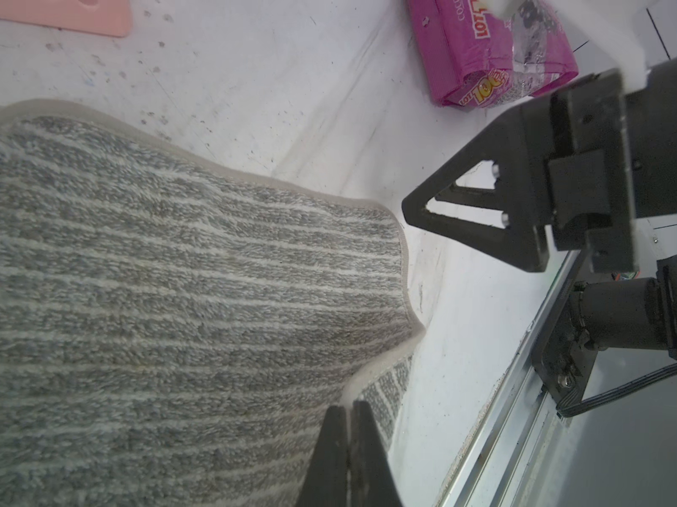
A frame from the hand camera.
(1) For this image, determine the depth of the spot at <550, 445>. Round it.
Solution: About 27cm from the camera.
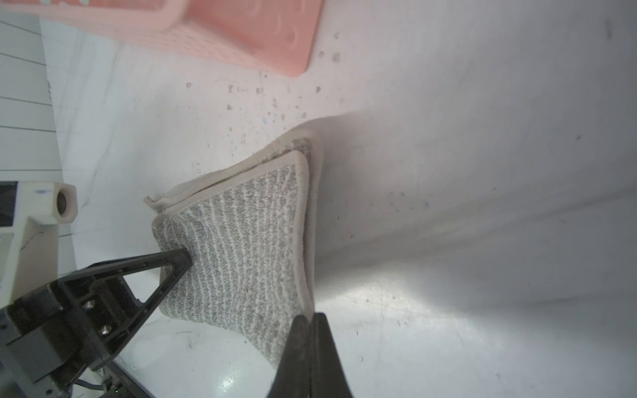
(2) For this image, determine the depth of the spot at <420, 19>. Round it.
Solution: About 10cm from the camera.
